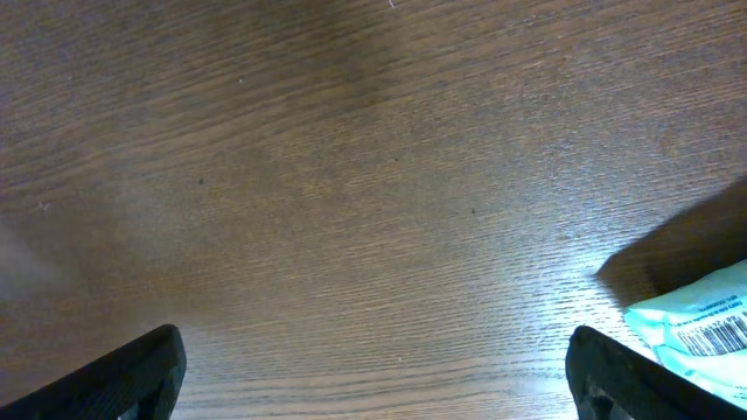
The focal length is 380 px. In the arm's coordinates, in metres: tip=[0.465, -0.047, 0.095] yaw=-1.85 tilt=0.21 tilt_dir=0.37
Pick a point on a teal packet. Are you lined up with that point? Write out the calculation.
Teal packet: pixel (689, 322)
Going straight down, the gripper lands at: (396, 226)
Offset right in the image ≈ 0.125 m
Offset up in the image ≈ -0.027 m
Image right, in the arm's axes = (cos(yaw), sin(yaw)) = (cos(-1.85), sin(-1.85)) = (-0.276, -0.961)
Image up, in the arm's axes = (-sin(yaw), cos(yaw)) = (0.961, -0.276)
Move = offset right × image right + offset up × image up = 0.125 × (-0.276, -0.961) + (-0.027) × (0.961, -0.276) = (-0.060, -0.113) m
Target = tip + move = (0.465, -0.047) + (-0.060, -0.113) = (0.405, -0.160) m
Distance to move = √((-0.060)² + (-0.113)²) = 0.128 m
Lined up (within 0.02 m)? 0.128 ≥ 0.02, so no
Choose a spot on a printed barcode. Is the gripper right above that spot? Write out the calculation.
Printed barcode: pixel (717, 338)
Going straight down, the gripper lands at: (396, 226)
Offset right in the image ≈ 0.133 m
Offset up in the image ≈ -0.032 m
Image right, in the arm's axes = (cos(yaw), sin(yaw)) = (cos(-1.85), sin(-1.85)) = (-0.276, -0.961)
Image up, in the arm's axes = (-sin(yaw), cos(yaw)) = (0.961, -0.276)
Move = offset right × image right + offset up × image up = 0.133 × (-0.276, -0.961) + (-0.032) × (0.961, -0.276) = (-0.067, -0.119) m
Target = tip + move = (0.465, -0.047) + (-0.067, -0.119) = (0.398, -0.166) m
Distance to move = √((-0.067)² + (-0.119)²) = 0.137 m
Lined up (within 0.02 m)? 0.137 ≥ 0.02, so no
